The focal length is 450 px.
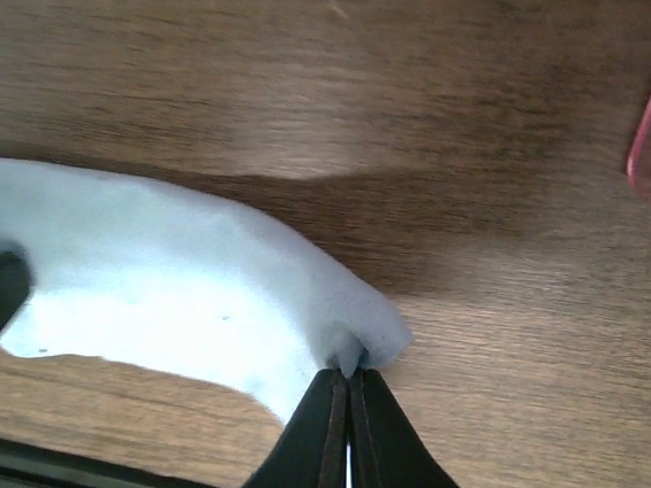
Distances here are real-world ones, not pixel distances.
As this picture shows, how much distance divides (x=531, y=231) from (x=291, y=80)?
2.50 inches

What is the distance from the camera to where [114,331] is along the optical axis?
142 millimetres

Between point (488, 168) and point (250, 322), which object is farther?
point (250, 322)

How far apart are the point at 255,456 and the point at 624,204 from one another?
0.140m

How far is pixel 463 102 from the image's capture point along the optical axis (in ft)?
0.298

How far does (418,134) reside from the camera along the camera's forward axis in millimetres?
96

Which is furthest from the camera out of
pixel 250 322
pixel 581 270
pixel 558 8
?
pixel 250 322

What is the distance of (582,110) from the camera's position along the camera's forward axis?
3.40 inches

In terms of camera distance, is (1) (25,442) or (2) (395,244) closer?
(2) (395,244)

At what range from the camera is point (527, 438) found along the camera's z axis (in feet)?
0.424

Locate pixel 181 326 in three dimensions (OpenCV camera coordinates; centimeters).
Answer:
(-4.2, 2.4, 13.4)

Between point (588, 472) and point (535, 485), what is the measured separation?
0.016m

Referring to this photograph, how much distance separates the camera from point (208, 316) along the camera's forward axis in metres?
0.130

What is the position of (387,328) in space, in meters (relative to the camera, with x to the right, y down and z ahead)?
(0.014, 0.018, 0.097)

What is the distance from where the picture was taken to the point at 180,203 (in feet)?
0.375

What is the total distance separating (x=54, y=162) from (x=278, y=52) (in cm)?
7.1

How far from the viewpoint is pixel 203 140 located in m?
0.108

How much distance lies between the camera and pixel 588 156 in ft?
0.296

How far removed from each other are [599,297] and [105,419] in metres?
0.171

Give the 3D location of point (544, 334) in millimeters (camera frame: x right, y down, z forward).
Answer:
(56, 23, 112)

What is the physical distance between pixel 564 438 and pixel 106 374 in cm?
14.9

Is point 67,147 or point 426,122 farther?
point 67,147

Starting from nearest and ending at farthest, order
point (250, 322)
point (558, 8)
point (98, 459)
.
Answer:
point (558, 8), point (250, 322), point (98, 459)
